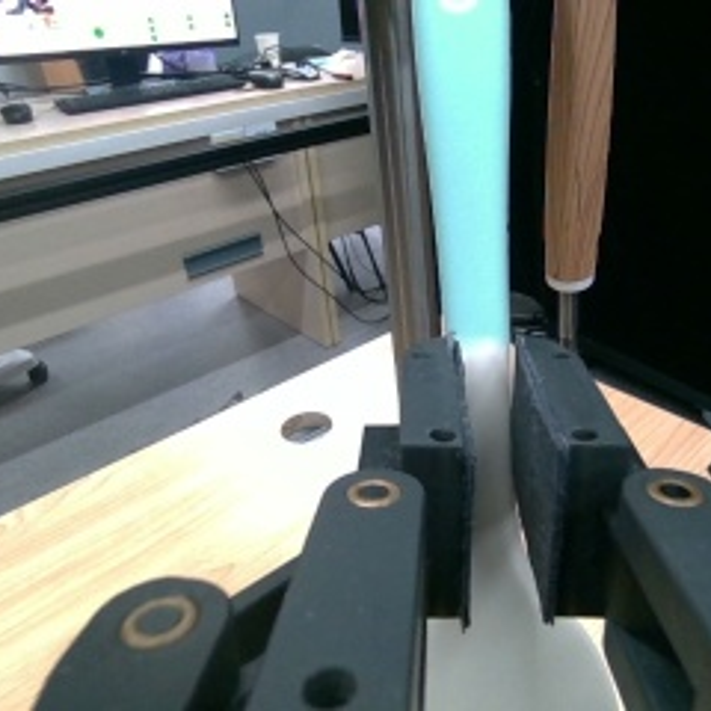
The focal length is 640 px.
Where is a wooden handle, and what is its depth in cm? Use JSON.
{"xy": [576, 235], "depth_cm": 18.9}
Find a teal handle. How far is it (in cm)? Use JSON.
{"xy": [475, 191], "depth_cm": 10.2}
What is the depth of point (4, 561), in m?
0.48
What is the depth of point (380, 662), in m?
0.05
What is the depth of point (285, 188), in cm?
158.7
